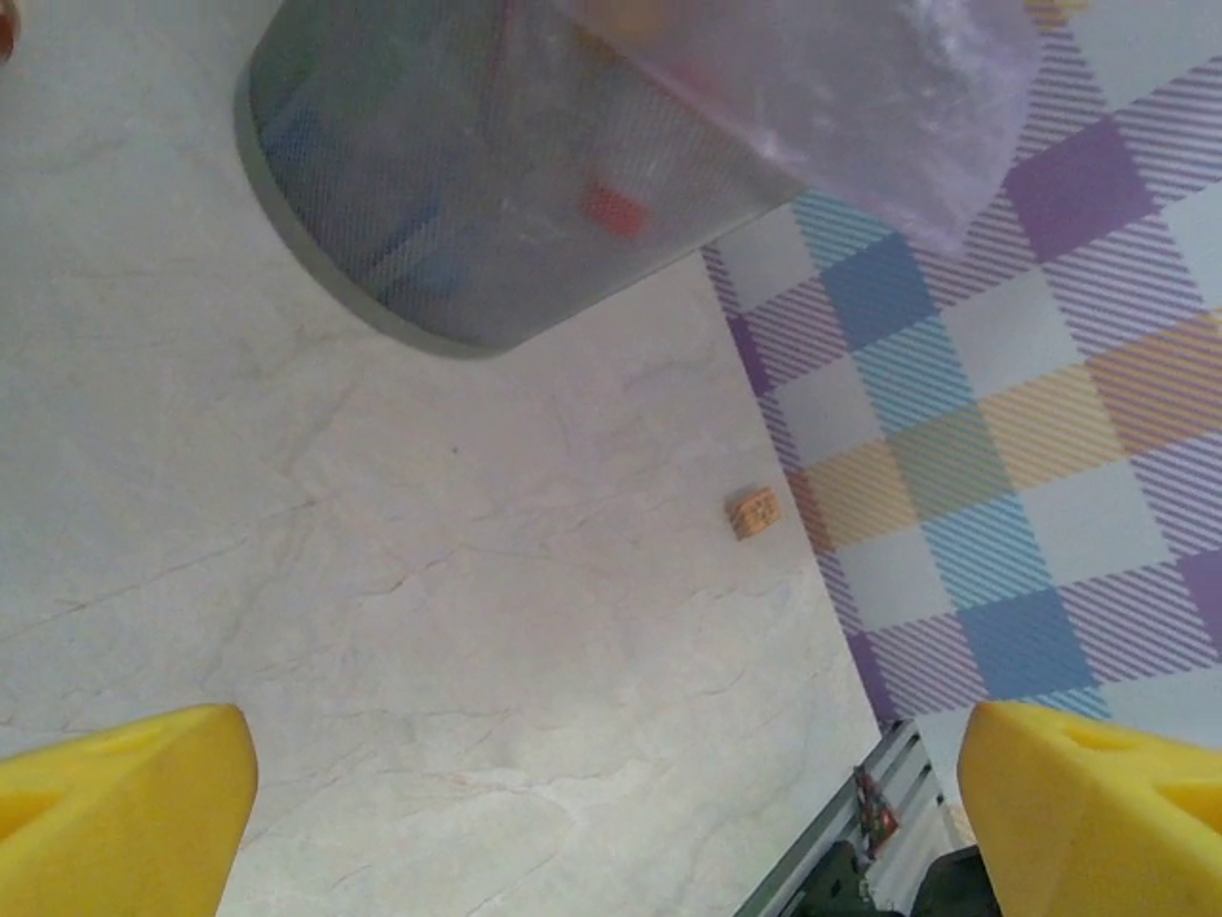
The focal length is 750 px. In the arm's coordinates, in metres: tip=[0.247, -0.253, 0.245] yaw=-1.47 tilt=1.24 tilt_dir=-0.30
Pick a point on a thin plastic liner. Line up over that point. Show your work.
Thin plastic liner: at (888, 104)
Where the gripper would land: (30, 880)
Gap right in the picture ≈ 0.088 m
Gap up in the picture ≈ 0.206 m
Picture right, in the arm's axes = (cos(yaw), sin(yaw)) = (cos(-1.47), sin(-1.47)) = (0.101, -0.995)
Picture up, in the arm's axes = (-sin(yaw), cos(yaw)) = (0.995, 0.101)
Move = gap right × picture right + gap up × picture up = 0.088 × (0.101, -0.995) + 0.206 × (0.995, 0.101) = (0.214, -0.067) m
Goal = tip + move = (0.247, -0.253) + (0.214, -0.067) = (0.461, -0.320) m
Length of the move = √(0.214² + (-0.067)²) = 0.224 m
Lined up before the move (within 0.02 m)? 0.224 ≥ 0.02, so no
